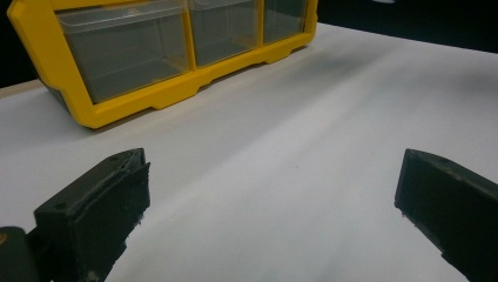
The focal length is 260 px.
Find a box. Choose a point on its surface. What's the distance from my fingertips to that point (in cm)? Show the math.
Where the fingertips would meet: pixel (270, 157), depth: about 11.4 cm
Box: pixel (125, 38), depth: about 23.4 cm
Forward = object depth - fingertip depth = 23.4 - 11.4 = 12.0 cm
Right of the fingertips: about -12.4 cm
Down from the fingertips: about -10.3 cm
Distance = sqrt(forward^2 + right^2 + down^2) = sqrt(12.0^2 + (-12.4)^2 + (-10.3)^2) = 20.1 cm
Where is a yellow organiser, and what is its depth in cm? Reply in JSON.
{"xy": [127, 55], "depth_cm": 24.3}
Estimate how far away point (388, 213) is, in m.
0.18
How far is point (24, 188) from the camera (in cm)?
19.4
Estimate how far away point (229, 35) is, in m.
0.33
